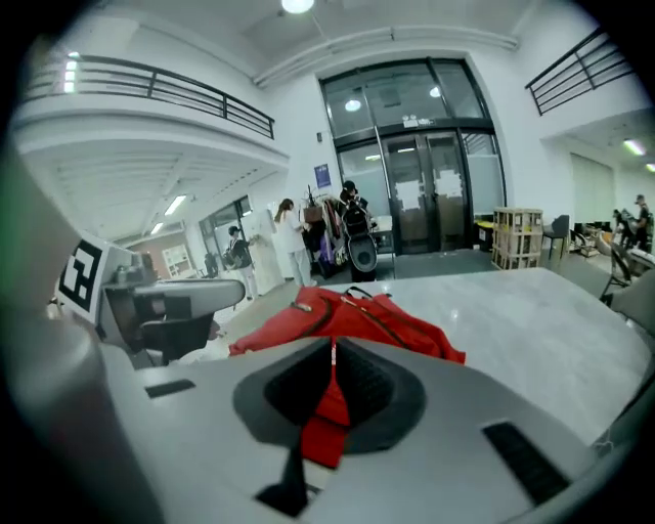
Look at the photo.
Depth-wise, the surface at [326, 238] or the surface at [338, 329]: which comes first?
the surface at [338, 329]

Are the camera and the surface at [389, 332] separated by more than 10 cm? (yes/no)
yes

Straight-line distance, the surface at [326, 238] to the backpack at [358, 318]? Give it in centimeters.
approximately 247 cm

